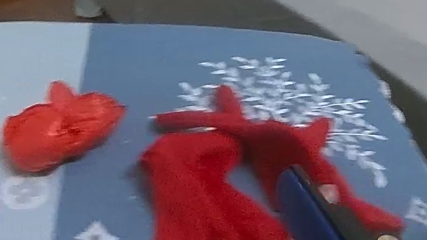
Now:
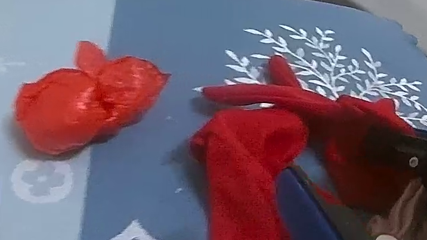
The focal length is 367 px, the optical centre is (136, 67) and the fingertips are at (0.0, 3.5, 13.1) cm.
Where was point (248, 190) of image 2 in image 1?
[186, 197]
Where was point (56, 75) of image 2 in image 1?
[34, 109]
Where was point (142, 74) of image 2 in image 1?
[103, 106]
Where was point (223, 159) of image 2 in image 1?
[166, 173]
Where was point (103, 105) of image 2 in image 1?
[71, 132]
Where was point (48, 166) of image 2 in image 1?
[29, 181]
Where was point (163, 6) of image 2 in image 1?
[128, 45]
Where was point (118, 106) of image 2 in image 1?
[83, 133]
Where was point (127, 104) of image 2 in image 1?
[91, 131]
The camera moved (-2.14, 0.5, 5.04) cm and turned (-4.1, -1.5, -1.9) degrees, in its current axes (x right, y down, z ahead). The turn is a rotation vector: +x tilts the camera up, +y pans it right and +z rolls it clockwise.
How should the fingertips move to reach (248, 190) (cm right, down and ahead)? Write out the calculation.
Match in image 1: (186, 197)
Lens distortion: too large to triangulate
Estimated depth ≈ 16.0 cm
Right of the camera ≈ 5.3 cm
Down from the camera ≈ 5.8 cm
From the fingertips = (right, down, depth) − fingertips = (5.3, 5.8, 16.0) − (0.0, 3.5, 13.1) = (5.3, 2.3, 2.9) cm
Would closing now pinch that exact spot? no
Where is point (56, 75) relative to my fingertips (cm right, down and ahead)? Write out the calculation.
Match in image 1: (34, 109)
Lens distortion: too large to triangulate
Estimated depth ≈ 19.1 cm
Right of the camera = (x − centre x) × depth ÷ focal length = (56 − 136) × 19.1 ÷ 367 = -4.2 cm
Down from the camera = (y − centre y) × depth ÷ focal length = (75 − 67) × 19.1 ÷ 367 = 0.4 cm
From the fingertips = (right, down, depth) − fingertips = (-4.2, 0.4, 19.1) − (0.0, 3.5, 13.1) = (-4.2, -3.1, 6.0) cm
Would closing now pinch that exact spot? no
